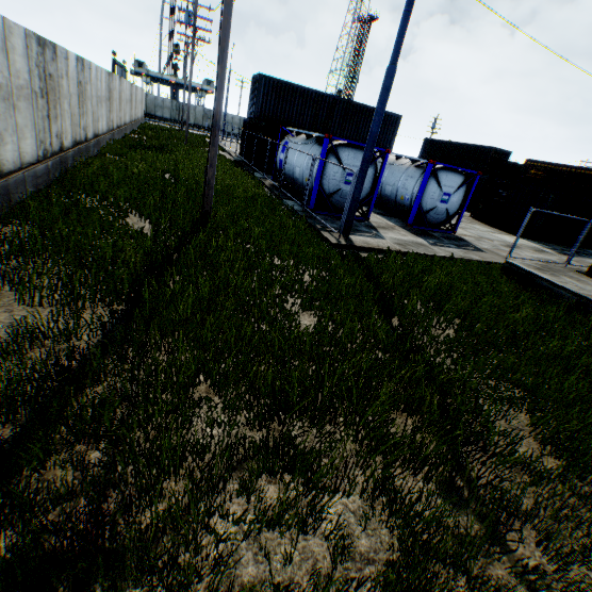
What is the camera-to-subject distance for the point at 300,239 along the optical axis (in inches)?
394

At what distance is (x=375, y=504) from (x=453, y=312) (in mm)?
5090

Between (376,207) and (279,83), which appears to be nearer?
(376,207)

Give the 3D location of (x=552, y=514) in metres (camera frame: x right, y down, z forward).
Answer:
(2.63, 2.25, 3.48)

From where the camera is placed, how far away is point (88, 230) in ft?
22.9

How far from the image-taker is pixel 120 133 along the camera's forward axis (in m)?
22.9

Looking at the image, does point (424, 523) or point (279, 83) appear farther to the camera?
point (279, 83)

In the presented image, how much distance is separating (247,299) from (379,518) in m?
3.95

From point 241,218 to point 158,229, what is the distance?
9.10ft

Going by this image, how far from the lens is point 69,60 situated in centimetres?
1128

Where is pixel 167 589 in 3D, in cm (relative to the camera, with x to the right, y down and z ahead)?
(-83, 190, 220)

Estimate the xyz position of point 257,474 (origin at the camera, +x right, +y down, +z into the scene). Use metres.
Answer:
(-0.36, 1.64, 3.13)

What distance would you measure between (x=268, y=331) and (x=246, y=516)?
2.67m

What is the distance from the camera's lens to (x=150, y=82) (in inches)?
2377

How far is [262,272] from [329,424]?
13.2 feet

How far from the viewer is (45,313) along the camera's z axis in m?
4.80

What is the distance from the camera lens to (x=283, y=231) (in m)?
10.1

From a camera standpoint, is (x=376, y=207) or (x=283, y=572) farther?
(x=376, y=207)

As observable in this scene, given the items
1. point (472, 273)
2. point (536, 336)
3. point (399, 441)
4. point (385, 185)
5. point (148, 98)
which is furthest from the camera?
point (148, 98)

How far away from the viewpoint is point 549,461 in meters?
4.25

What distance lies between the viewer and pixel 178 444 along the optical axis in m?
2.95

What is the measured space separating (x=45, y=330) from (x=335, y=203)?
489 inches

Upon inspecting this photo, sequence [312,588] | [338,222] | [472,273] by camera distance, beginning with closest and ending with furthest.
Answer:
[312,588] < [472,273] < [338,222]
